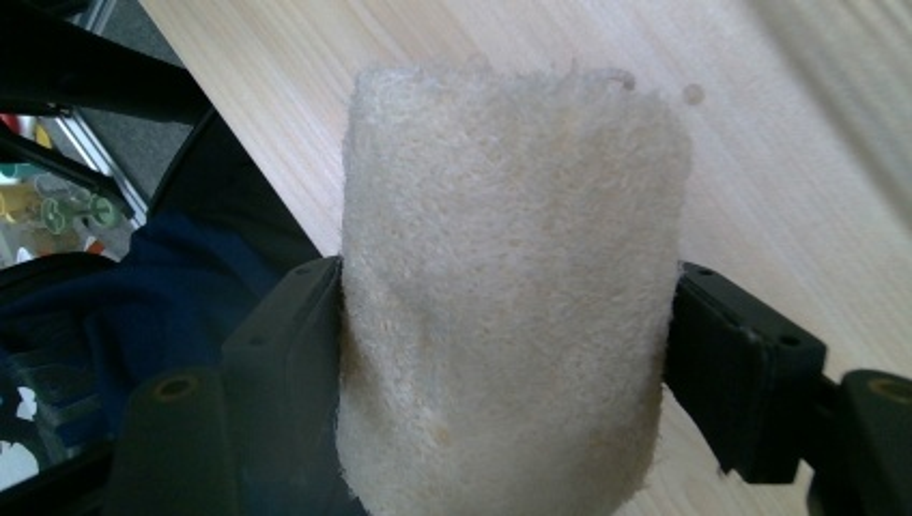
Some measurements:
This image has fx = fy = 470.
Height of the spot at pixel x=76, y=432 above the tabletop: 2 centimeters
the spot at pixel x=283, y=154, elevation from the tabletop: 0 centimeters
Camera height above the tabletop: 17 centimeters
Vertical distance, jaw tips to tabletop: 6 centimeters
